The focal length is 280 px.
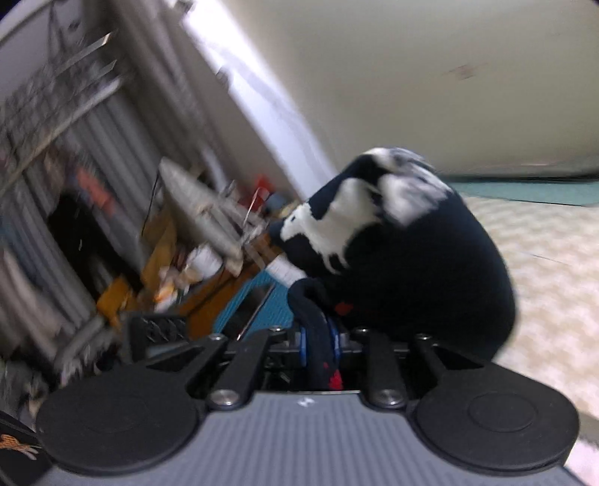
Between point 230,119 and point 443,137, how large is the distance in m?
0.706

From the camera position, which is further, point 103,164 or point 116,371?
point 103,164

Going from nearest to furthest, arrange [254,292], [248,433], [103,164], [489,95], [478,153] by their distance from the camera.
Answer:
1. [248,433]
2. [489,95]
3. [478,153]
4. [254,292]
5. [103,164]

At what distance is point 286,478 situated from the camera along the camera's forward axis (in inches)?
1.47

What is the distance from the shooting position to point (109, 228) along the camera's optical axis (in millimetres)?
1537

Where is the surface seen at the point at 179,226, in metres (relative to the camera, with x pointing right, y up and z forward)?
(-0.440, 0.092, 0.862)

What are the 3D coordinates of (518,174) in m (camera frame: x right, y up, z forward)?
(0.384, 0.148, 0.394)

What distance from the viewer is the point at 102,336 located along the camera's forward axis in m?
1.654

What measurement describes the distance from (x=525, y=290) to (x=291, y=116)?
793 mm

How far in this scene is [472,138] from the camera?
0.433m

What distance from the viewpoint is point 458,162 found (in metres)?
0.504

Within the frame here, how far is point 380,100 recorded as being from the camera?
54.2cm

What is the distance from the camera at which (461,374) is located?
65 millimetres

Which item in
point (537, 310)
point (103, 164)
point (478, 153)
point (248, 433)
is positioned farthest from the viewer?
point (103, 164)

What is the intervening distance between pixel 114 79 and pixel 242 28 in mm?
1498

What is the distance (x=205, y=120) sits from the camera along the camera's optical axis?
3.337 feet

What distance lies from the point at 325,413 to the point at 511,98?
1.611ft

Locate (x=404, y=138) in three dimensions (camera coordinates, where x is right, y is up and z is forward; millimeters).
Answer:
(214, 264, 574)

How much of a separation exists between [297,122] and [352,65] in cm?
32.9

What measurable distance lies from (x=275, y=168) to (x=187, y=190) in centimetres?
29.4

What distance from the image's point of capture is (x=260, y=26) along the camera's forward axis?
598 millimetres

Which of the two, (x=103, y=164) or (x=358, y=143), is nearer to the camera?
(x=358, y=143)

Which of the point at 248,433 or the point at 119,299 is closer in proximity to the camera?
the point at 248,433
